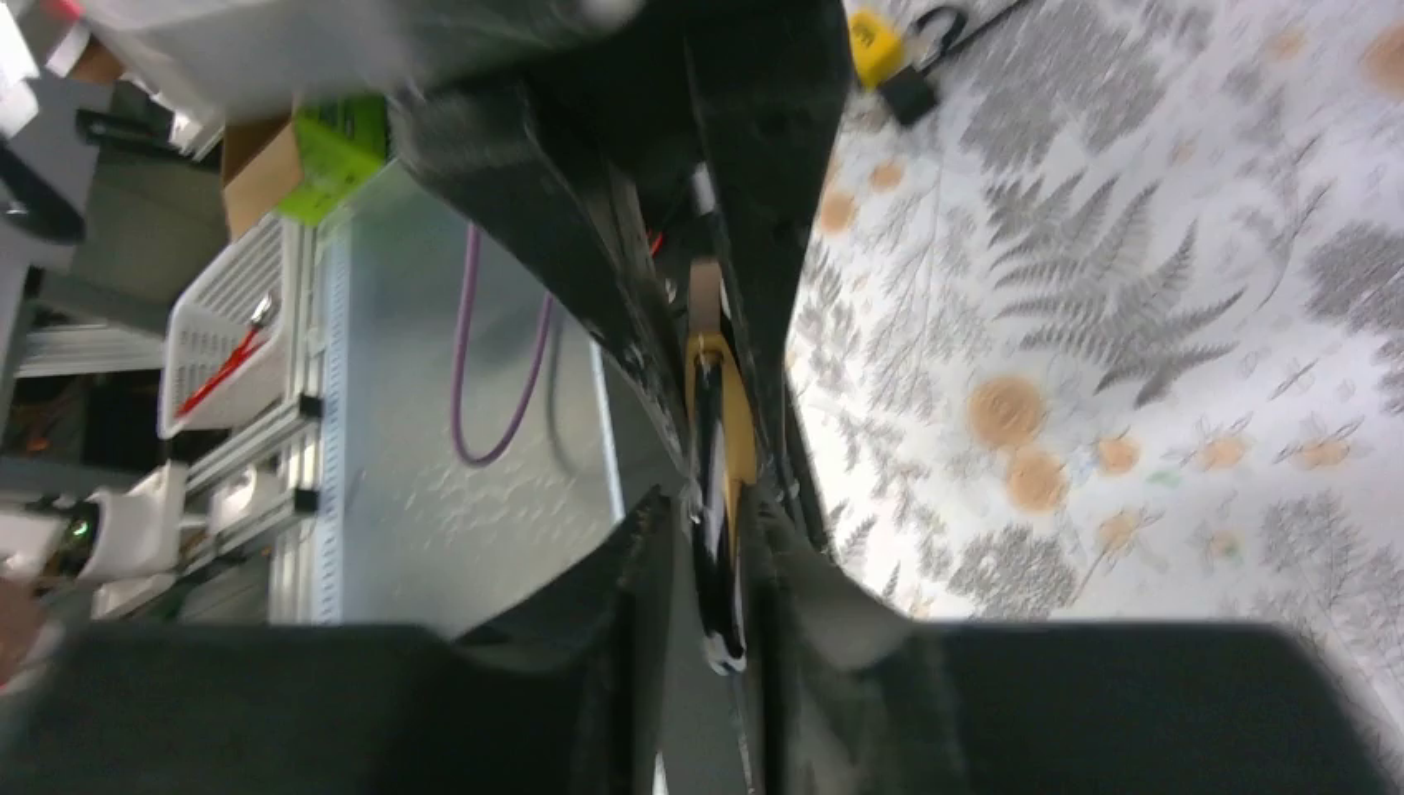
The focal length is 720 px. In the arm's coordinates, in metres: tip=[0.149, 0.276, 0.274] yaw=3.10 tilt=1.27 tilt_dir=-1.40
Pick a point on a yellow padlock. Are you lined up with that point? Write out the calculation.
Yellow padlock: pixel (879, 57)
Going straight down, the gripper lands at: (704, 493)
Gap right in the image: about -0.027 m, after correcting for the viewing angle (in raw pixels, the point is right of the landing spot)
Gap up in the image: about 0.328 m
Image right, in the arm's axes = (cos(yaw), sin(yaw)) = (cos(3.10), sin(3.10)) = (-0.999, 0.042)
Image up, in the arm's axes = (-sin(yaw), cos(yaw)) = (-0.042, -0.999)
Move = gap right * image right + gap up * image up = -0.027 * (-0.999, 0.042) + 0.328 * (-0.042, -0.999) = (0.013, -0.329) m
New position = tip + move = (0.149, 0.276) + (0.013, -0.329) = (0.162, -0.053) m
Distance to move = sqrt(0.013^2 + (-0.329)^2) = 0.329 m
Lined up (within 0.02 m)? 0.329 >= 0.02, so no
